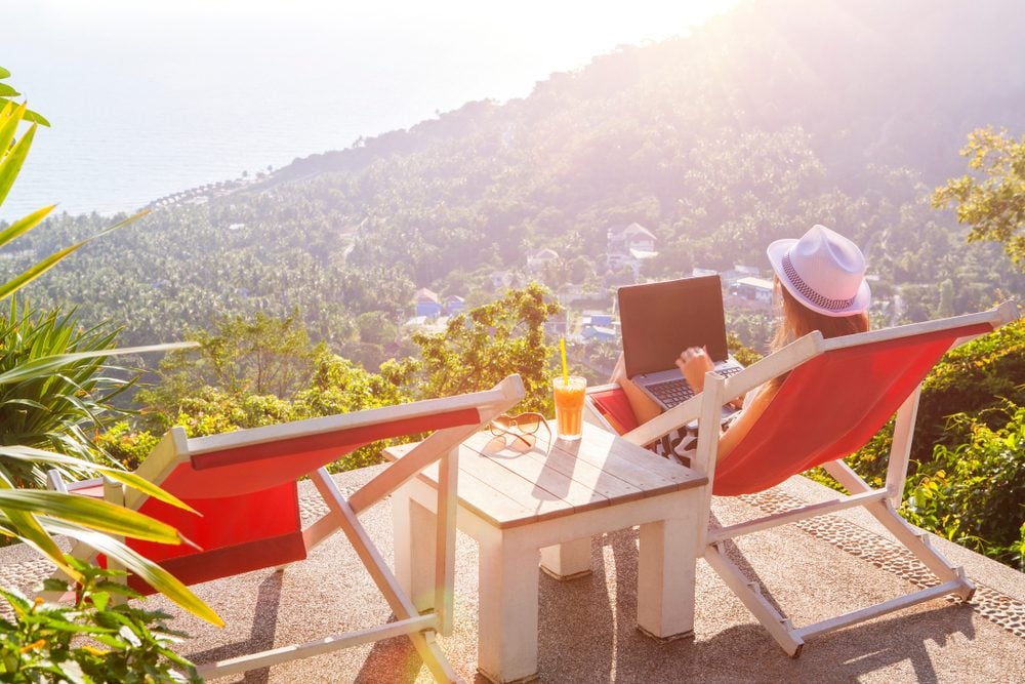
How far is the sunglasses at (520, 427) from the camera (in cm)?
275.6
